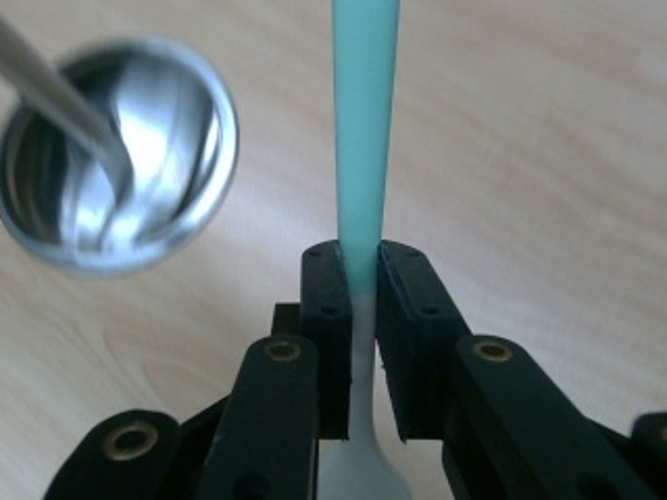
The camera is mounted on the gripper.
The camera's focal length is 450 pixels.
Of the spatula at (365, 126) and the surface at (130, 284), the camera is closer to the spatula at (365, 126).
The surface at (403, 53) and the surface at (330, 282) differ in depth, and the closer of them is the surface at (330, 282).
Looking through the camera, the surface at (655, 151) is about 239 mm away.
From where the picture was taken, the surface at (578, 103) is about 248 mm away.
In camera coordinates, the surface at (278, 207) has a depth of 245 mm.
The vector from the spatula at (365, 126) to the surface at (403, 53) has a length of 206 mm.
